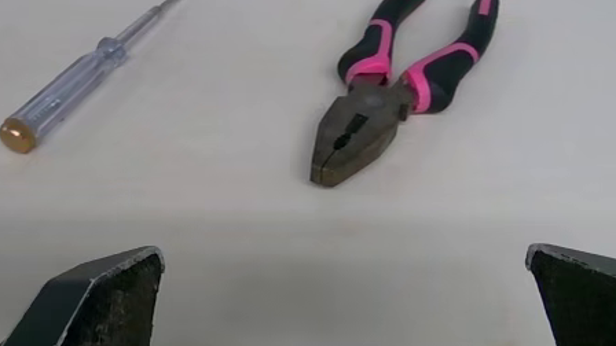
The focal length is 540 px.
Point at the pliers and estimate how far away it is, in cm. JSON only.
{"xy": [358, 128], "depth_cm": 19.7}
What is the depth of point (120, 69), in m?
0.24
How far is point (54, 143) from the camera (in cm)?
21.2
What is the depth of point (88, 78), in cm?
23.5
